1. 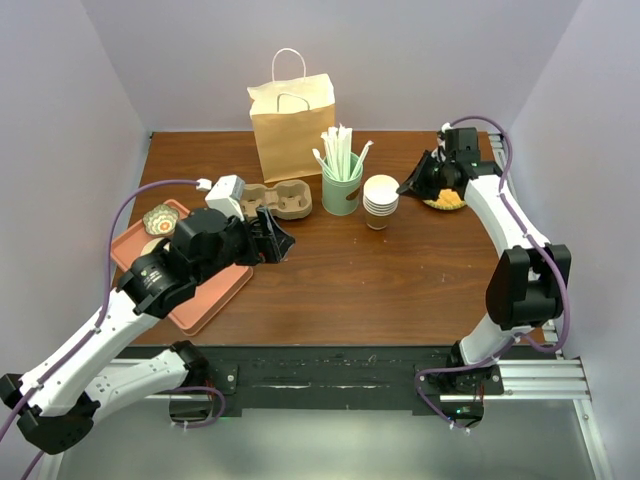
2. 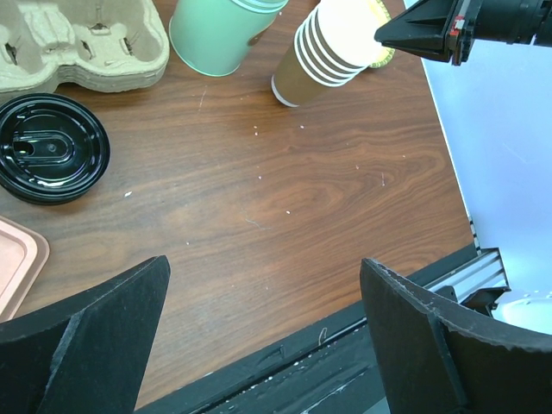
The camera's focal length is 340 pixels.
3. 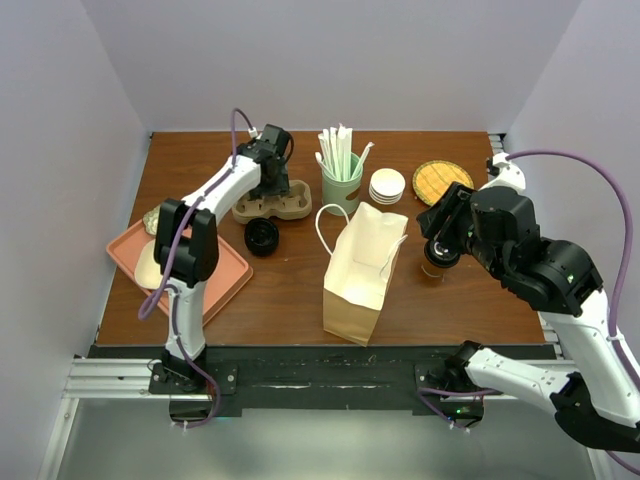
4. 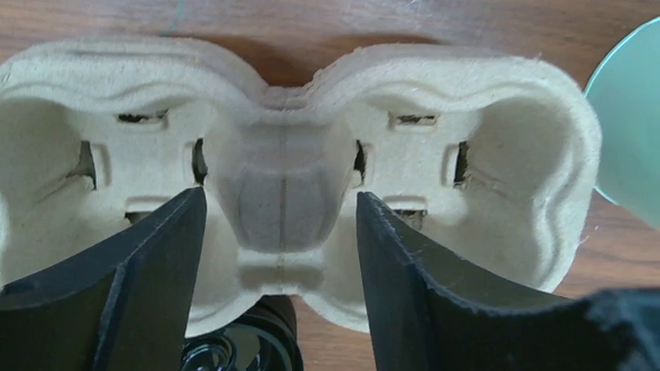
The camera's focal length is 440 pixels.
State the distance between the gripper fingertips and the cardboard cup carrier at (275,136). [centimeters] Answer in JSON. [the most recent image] {"estimate_cm": 2.2}
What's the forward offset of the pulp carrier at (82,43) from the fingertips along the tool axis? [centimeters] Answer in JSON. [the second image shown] {"estimate_cm": 28.6}
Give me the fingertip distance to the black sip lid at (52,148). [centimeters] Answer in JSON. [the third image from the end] {"estimate_cm": 26.5}
